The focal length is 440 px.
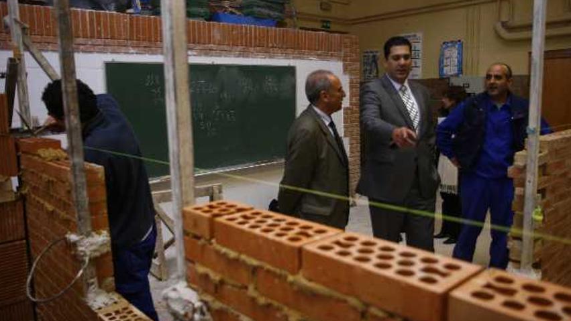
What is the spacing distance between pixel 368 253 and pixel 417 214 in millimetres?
1720

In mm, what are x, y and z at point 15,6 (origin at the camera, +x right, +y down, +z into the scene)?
(-1976, -1131, 3250)

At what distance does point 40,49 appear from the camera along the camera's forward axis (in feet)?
12.3

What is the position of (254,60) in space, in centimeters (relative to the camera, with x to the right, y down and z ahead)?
(-36, -118, 522)

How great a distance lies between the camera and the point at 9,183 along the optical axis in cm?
268

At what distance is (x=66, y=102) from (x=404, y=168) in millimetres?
1855

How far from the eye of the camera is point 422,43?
7.66 m

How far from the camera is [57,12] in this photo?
187 centimetres

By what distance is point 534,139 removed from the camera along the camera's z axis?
215 cm

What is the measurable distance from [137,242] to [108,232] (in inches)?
10.8

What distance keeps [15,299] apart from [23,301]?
68 mm

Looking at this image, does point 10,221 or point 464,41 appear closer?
point 10,221

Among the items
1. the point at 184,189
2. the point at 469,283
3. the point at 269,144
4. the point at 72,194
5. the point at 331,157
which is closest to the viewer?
the point at 469,283

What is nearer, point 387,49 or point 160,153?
point 387,49

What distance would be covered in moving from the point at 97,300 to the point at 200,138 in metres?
2.85

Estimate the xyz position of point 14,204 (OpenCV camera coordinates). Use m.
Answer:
(-1.68, 0.27, 2.76)

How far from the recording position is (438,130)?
348 cm

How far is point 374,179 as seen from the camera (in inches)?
109

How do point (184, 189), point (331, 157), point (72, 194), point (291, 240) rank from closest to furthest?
point (291, 240)
point (184, 189)
point (72, 194)
point (331, 157)

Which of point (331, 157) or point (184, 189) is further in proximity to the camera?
point (331, 157)

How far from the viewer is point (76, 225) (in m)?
2.16

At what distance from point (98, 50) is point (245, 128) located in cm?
185

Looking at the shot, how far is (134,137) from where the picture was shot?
8.07 ft
